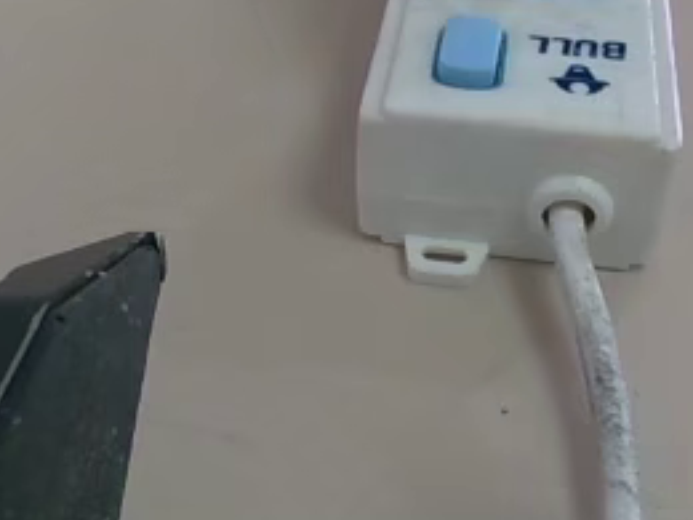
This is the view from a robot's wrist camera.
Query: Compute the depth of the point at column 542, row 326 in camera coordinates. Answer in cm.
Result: 19.2 cm
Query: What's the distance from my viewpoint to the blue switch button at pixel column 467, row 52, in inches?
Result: 7.3 in
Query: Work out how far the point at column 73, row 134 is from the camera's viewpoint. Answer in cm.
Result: 23.2 cm
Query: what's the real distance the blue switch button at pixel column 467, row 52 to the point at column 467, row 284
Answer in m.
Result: 0.044 m
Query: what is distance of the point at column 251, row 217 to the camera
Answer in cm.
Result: 21.3 cm
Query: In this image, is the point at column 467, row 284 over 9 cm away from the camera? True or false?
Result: True
